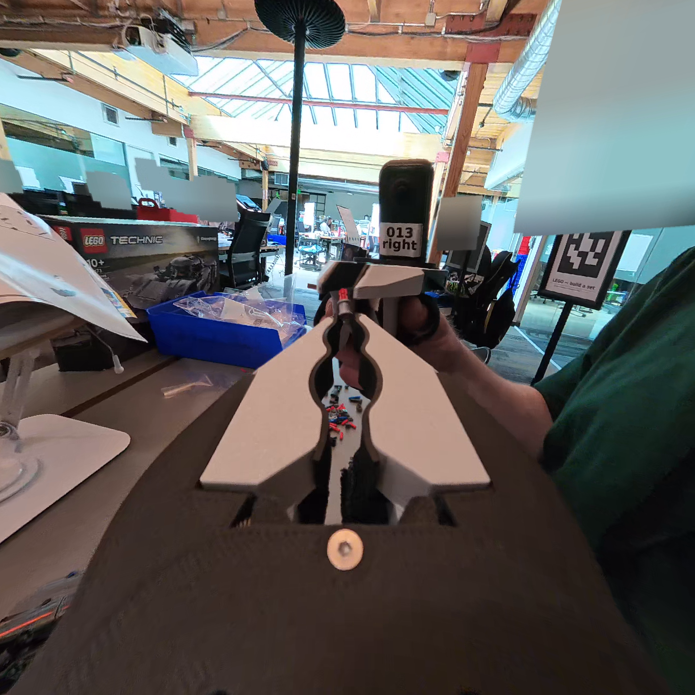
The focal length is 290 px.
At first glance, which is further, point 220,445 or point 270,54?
point 270,54

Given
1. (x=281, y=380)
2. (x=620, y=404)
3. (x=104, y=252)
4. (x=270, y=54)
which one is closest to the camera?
(x=281, y=380)

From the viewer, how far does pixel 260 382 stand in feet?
0.300

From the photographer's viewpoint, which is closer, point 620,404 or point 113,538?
point 113,538

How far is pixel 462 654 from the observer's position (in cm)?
3.9

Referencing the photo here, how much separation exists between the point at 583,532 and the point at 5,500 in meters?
0.542

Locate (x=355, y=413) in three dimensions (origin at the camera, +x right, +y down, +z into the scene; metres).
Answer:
(0.014, 0.120, 0.525)

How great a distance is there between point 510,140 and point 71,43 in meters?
6.604

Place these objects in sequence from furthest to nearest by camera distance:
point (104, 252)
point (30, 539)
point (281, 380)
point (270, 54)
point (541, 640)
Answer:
point (270, 54), point (104, 252), point (30, 539), point (281, 380), point (541, 640)

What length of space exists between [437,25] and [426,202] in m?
4.646

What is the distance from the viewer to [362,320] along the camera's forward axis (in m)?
0.126

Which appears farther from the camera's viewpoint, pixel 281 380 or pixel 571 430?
pixel 571 430

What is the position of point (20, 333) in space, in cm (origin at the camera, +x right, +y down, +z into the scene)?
(-31.9, -1.3, 28.4)

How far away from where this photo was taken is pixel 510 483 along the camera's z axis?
0.063m

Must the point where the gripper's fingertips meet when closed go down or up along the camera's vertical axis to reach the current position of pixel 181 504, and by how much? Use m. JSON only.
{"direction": "down", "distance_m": 0.048}

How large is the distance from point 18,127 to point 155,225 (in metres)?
7.296

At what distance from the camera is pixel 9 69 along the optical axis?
15.188 feet

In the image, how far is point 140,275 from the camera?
59.0 centimetres

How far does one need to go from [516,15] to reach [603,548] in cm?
480.6

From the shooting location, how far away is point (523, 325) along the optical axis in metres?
4.178

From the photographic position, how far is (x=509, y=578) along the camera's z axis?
0.046m

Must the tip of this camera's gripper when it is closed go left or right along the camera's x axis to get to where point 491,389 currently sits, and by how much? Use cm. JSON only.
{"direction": "right", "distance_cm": 15.5}

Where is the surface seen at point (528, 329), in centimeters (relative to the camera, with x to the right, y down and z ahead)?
(251.6, -24.4, 404.9)

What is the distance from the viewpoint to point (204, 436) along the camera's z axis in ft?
0.242

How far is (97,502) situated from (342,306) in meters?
0.369

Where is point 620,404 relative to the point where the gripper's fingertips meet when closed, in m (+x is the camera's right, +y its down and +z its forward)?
(0.222, 0.062, 0.085)

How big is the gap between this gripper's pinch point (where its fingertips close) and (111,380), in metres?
0.571
